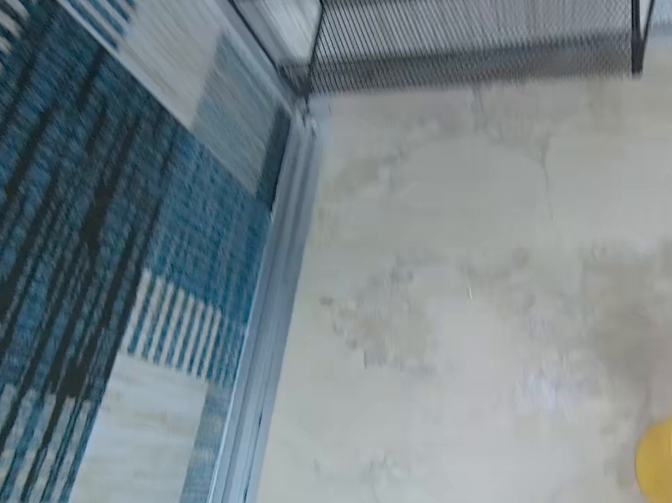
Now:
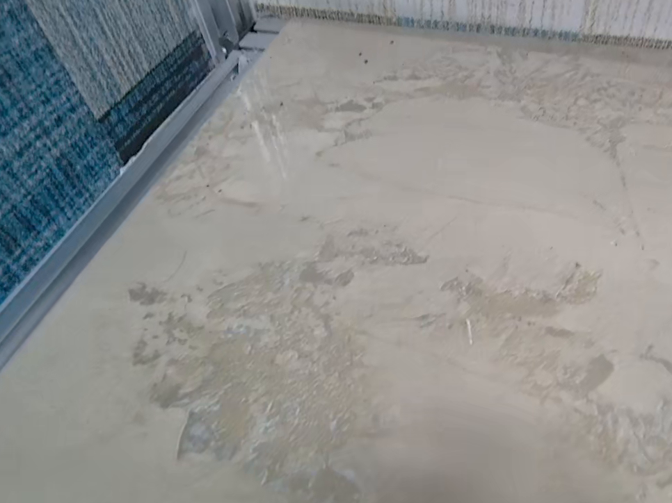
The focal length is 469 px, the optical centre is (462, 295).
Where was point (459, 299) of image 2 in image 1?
[464, 278]
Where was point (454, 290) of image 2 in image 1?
[462, 273]
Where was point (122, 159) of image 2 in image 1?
[269, 208]
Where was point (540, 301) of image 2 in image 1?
[502, 271]
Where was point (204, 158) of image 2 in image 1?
[324, 216]
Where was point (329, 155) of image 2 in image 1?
[386, 200]
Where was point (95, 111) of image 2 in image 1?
[252, 192]
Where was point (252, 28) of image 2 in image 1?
[310, 91]
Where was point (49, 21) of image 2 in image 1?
[224, 157]
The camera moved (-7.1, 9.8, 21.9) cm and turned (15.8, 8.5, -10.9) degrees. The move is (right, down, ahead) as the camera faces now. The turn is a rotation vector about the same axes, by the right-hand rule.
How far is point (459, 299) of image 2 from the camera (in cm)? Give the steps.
In image 1: (464, 278)
Lens distortion: small
Corrected for the turn = (464, 278) rotated by (-15.8, -8.5, 10.9) degrees = (384, 403)
Disparity in y = 403 - 299 = 104 px
Pixels from centre = 403 - 295 = 108 px
Depth = (focal length * move down - pixels from centre * move ahead) / disparity = (469 * 9.8 - 108 * 21.9) / 104 = (4596.2 - 2365.2) / 104 = 2231 / 104 = 21.5 cm
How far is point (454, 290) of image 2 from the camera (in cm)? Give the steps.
In image 1: (462, 273)
Lens distortion: small
Corrected for the turn = (462, 273) rotated by (-15.8, -8.5, 10.9) degrees = (383, 398)
Disparity in y = 398 - 290 = 108 px
Pixels from centre = 398 - 295 = 103 px
Depth = (focal length * move down - pixels from centre * move ahead) / disparity = (469 * 9.8 - 103 * 21.9) / 108 = (4596.2 - 2255.7) / 108 = 2340.5 / 108 = 21.7 cm
